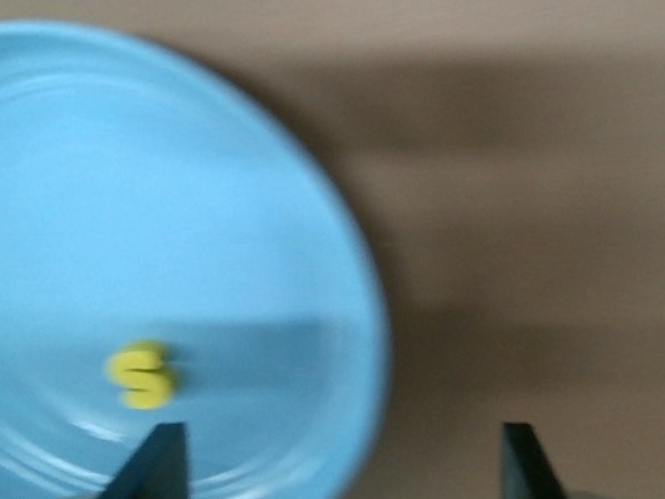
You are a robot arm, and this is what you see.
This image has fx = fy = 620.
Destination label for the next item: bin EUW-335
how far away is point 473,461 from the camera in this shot Looks like 231 mm.
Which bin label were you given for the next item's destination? The next item should go to bin EUW-335.
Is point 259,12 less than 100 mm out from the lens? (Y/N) N
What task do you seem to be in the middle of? Picking or placing a small letter
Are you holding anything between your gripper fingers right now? No, nothing is held
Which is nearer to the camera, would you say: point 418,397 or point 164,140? Point 164,140 is closer.
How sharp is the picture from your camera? The picture is blurry, with soft edges throughout.
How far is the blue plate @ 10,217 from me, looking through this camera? The depth is 217 mm.
